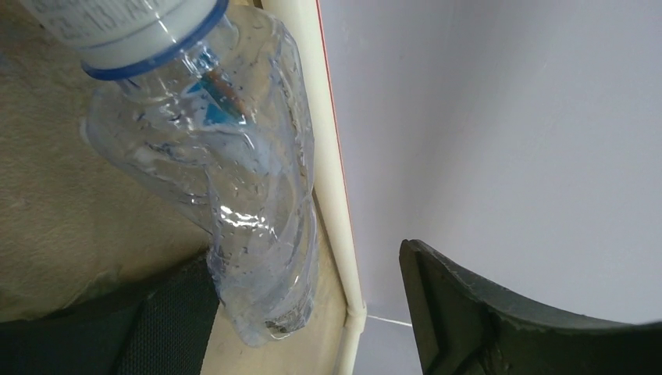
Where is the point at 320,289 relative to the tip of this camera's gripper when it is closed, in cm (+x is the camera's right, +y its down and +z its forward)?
(-0.8, 7.6, 18.8)

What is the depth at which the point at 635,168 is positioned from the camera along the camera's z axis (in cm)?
21.0

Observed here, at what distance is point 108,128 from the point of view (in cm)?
7.7

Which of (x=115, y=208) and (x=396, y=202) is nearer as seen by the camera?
(x=115, y=208)

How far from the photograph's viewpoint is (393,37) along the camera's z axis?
17.4cm

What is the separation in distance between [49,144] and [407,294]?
122 millimetres

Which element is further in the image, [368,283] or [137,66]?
[368,283]

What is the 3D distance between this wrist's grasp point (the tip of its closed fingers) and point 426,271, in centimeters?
5.2

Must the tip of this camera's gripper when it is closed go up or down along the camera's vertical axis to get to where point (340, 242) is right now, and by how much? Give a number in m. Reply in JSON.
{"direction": "down", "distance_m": 0.032}

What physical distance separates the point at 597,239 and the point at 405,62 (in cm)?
23.8

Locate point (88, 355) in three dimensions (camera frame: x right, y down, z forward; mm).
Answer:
(-45, 30, 60)

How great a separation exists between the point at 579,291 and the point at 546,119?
11.11 inches

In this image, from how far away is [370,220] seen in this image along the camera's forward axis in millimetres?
349

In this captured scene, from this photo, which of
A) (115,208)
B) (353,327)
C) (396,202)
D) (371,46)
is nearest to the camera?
(115,208)

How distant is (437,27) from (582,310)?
16.64 inches

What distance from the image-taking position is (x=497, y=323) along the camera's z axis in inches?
2.65

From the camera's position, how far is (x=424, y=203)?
30.0 cm

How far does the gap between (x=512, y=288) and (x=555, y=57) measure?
330 millimetres

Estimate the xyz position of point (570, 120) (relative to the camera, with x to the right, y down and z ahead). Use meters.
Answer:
(0.135, -0.039, 0.192)

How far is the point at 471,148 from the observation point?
0.752ft

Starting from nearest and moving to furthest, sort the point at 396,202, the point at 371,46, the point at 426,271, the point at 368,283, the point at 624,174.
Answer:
the point at 426,271
the point at 371,46
the point at 624,174
the point at 396,202
the point at 368,283

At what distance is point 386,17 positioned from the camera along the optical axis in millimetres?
166

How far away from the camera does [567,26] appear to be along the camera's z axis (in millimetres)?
151

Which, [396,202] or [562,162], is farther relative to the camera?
[396,202]

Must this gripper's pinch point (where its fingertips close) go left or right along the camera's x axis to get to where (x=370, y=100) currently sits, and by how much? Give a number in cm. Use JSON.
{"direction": "right", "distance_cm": 2.9}

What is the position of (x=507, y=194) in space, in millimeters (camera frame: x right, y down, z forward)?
(135, 4, 262)

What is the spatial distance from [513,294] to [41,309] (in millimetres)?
115
